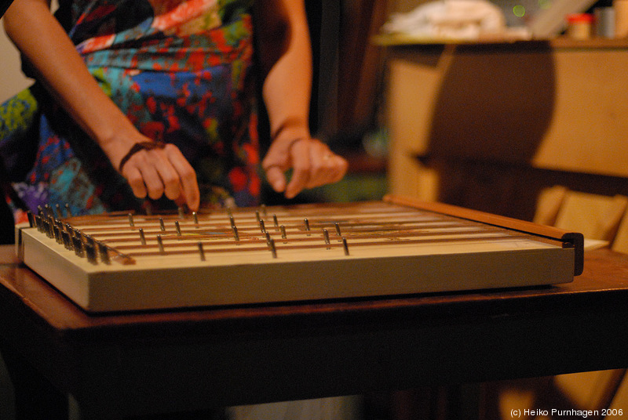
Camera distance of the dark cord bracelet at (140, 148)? About 105.4 centimetres.
